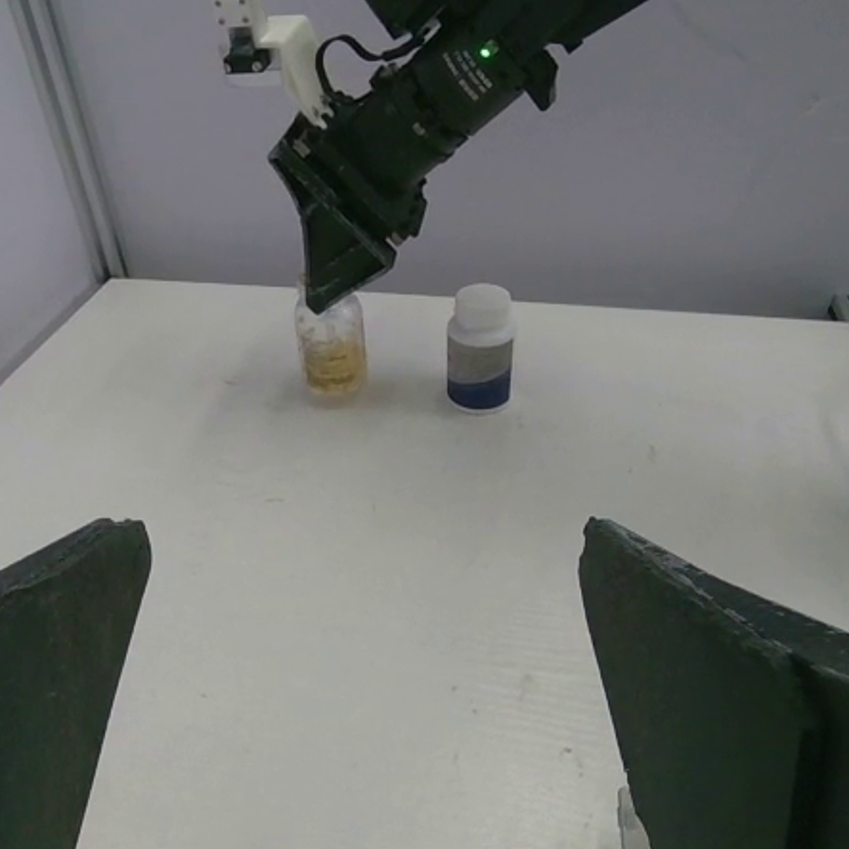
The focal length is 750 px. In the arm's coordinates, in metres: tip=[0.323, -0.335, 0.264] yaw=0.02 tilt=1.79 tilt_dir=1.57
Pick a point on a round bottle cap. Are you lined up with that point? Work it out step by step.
Round bottle cap: at (480, 304)
Going straight down, the gripper lands: below the picture
Offset right in the picture: about 0.066 m
Offset up in the picture: about 0.368 m
Picture right, in the arm's axes = (cos(yaw), sin(yaw)) = (cos(0.02), sin(0.02)) = (1.000, 0.020)
Picture up, in the arm's axes = (-sin(yaw), cos(yaw)) = (-0.020, 1.000)
Move = offset right * picture right + offset up * picture up = 0.066 * (1.000, 0.020) + 0.368 * (-0.020, 1.000) = (0.059, 0.369) m
Goal = tip + move = (0.323, -0.335) + (0.059, 0.369) = (0.382, 0.034) m
Distance to move = sqrt(0.059^2 + 0.369^2) = 0.374 m
Lined up (within 0.02 m)? 0.374 >= 0.02, so no
